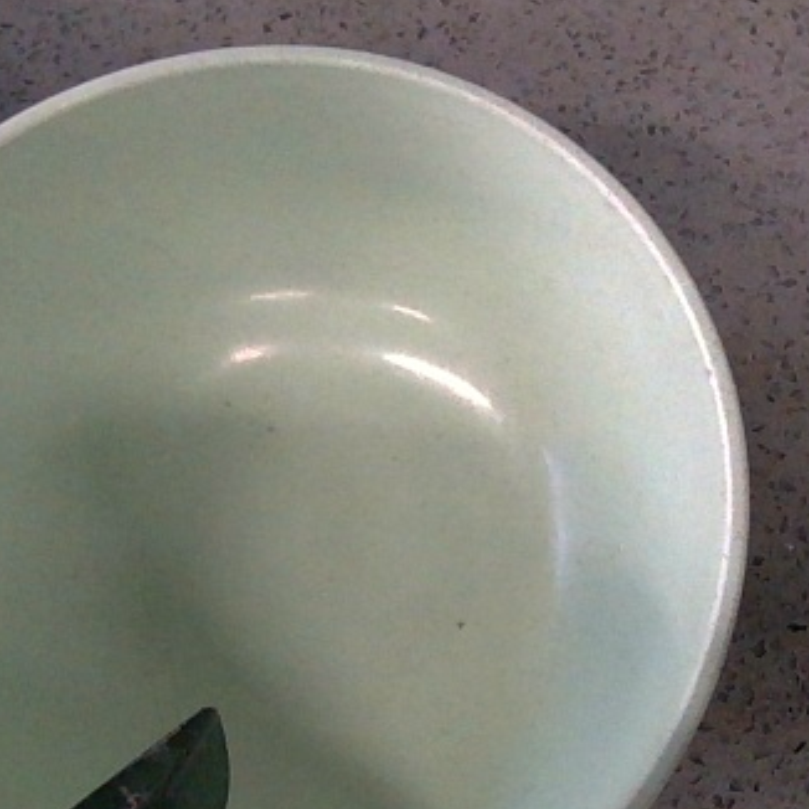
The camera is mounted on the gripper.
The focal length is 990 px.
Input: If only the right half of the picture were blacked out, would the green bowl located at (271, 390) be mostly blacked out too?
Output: no
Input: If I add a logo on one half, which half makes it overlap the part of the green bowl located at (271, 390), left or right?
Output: left
